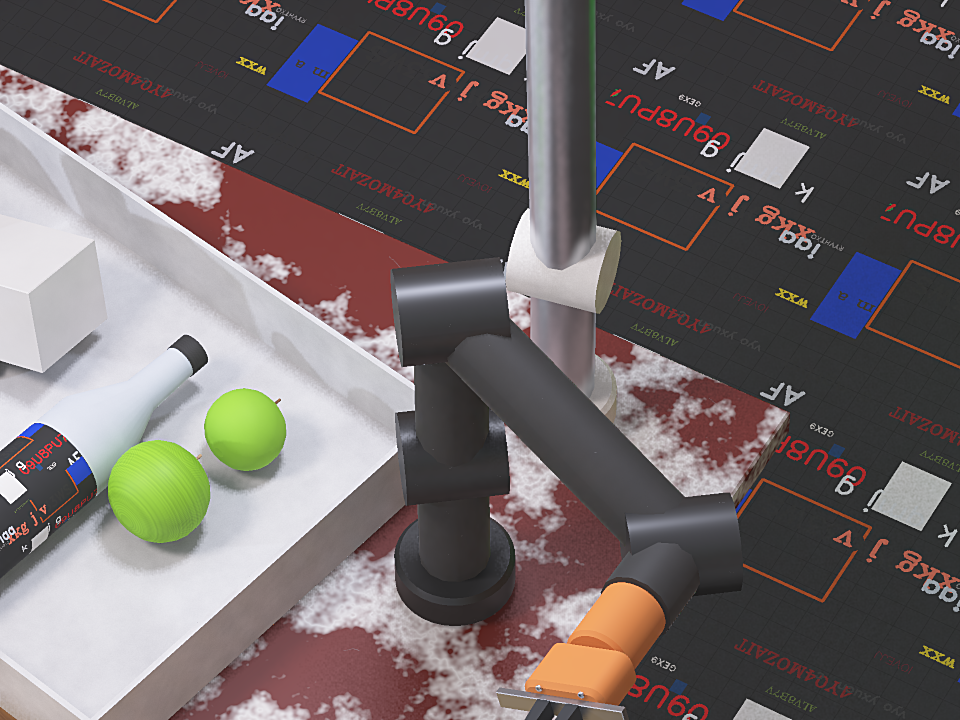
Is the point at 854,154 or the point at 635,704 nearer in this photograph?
the point at 635,704

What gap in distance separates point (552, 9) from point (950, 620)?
1.21 m

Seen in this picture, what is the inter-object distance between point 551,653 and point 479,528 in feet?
1.00

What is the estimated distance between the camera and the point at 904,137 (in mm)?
4280

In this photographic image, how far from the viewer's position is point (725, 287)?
13.617 feet

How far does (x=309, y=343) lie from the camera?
10.703 feet

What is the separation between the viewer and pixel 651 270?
4.17 meters

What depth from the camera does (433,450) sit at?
3.00 metres

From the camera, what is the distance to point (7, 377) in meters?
3.29

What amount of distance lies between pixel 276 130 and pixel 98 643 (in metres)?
1.26

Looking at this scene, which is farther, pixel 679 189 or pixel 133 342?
pixel 679 189

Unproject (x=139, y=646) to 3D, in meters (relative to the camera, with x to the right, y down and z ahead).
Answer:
(-0.264, 0.222, 3.123)

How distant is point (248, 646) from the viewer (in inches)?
123.06

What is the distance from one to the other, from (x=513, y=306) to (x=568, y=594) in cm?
29.7

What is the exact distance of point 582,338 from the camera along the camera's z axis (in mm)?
3167

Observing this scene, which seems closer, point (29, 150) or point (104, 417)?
point (104, 417)

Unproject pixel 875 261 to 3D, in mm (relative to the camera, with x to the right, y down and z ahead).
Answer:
(409, -102, 4171)
